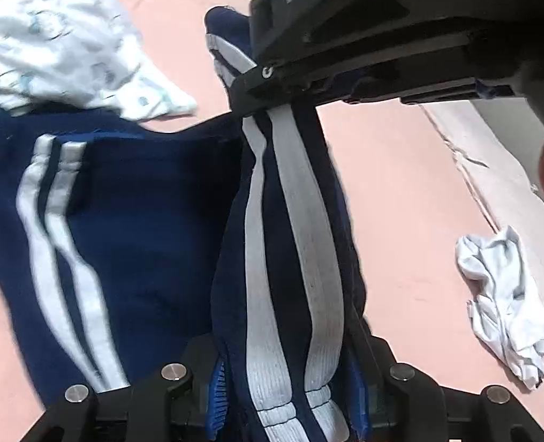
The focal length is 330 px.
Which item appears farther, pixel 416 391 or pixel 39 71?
pixel 39 71

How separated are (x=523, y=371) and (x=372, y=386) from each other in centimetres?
35.4

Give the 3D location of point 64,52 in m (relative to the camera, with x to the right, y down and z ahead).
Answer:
(-0.135, -0.107, 0.157)

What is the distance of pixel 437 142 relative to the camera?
2.097 ft

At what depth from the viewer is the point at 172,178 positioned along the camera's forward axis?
155 mm

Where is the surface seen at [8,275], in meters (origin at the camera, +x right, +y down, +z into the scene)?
(-0.122, 0.025, 0.112)

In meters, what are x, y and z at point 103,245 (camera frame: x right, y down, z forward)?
(-0.079, 0.011, 0.138)

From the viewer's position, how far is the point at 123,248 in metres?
0.14

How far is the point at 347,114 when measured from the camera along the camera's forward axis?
1.468ft

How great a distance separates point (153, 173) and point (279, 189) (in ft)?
0.30

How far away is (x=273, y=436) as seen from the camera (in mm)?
78

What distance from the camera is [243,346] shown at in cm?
8.5

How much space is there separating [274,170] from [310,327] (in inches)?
1.74

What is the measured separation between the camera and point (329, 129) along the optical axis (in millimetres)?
384

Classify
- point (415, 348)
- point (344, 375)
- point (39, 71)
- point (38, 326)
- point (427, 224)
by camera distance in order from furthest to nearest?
point (427, 224), point (415, 348), point (39, 71), point (38, 326), point (344, 375)

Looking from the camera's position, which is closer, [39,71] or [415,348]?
[39,71]

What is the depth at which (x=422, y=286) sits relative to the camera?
291 mm

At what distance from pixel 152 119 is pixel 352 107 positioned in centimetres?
33.9

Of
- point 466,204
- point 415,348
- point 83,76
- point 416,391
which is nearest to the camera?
point 416,391

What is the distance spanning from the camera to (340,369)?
87mm

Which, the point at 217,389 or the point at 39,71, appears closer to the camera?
the point at 217,389

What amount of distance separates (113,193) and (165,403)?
0.11m

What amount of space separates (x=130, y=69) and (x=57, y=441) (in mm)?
258
